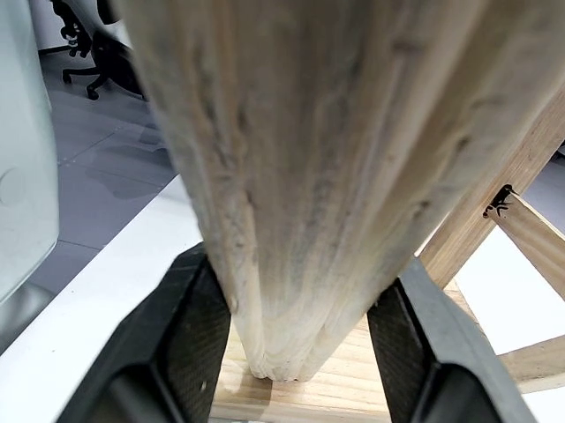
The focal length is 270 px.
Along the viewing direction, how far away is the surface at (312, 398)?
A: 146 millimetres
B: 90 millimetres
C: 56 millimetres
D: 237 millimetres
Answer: A: 146 millimetres
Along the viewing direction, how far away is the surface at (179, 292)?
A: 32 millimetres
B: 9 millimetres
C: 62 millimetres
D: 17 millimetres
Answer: C: 62 millimetres
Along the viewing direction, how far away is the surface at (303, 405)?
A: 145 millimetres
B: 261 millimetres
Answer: A: 145 millimetres
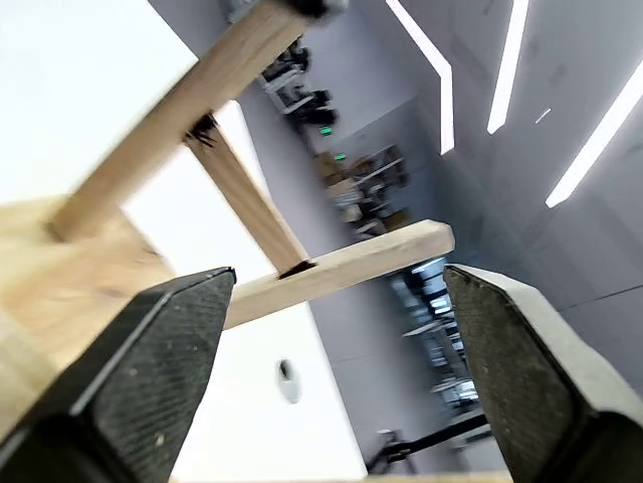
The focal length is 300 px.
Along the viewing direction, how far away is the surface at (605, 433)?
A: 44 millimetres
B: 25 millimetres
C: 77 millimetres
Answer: A: 44 millimetres
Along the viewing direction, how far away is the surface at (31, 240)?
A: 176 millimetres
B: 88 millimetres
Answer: A: 176 millimetres
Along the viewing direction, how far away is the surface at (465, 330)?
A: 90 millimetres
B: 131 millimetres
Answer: A: 90 millimetres
